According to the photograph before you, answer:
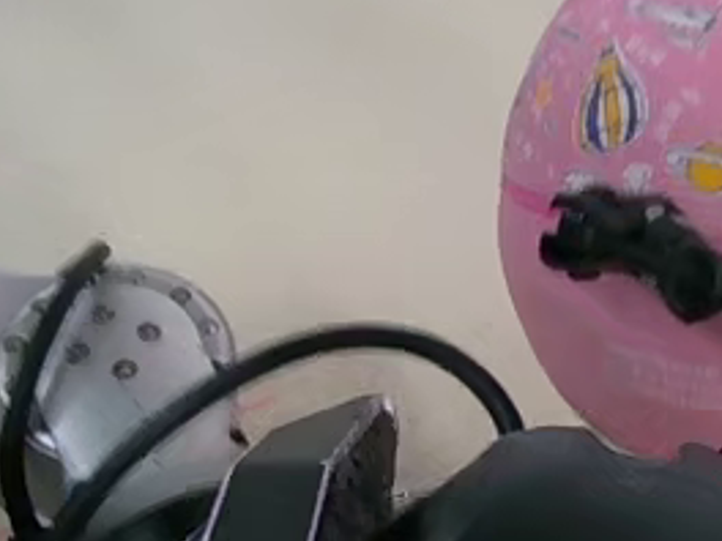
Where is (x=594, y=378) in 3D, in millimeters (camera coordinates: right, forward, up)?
(58, 256, -26)

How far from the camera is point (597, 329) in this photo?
24.6cm

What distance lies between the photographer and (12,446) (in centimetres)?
25.6

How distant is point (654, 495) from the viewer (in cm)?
7.5

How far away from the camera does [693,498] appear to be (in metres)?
0.075

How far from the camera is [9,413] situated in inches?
10.13

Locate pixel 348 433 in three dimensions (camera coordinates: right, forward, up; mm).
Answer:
(-1, 83, -13)

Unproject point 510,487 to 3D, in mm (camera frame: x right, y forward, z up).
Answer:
(11, 75, -16)

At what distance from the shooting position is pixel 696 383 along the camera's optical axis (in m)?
0.233

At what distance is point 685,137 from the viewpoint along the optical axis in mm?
226

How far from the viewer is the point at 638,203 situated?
213mm

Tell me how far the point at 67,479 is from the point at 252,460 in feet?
0.627

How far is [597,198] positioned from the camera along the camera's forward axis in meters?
0.214
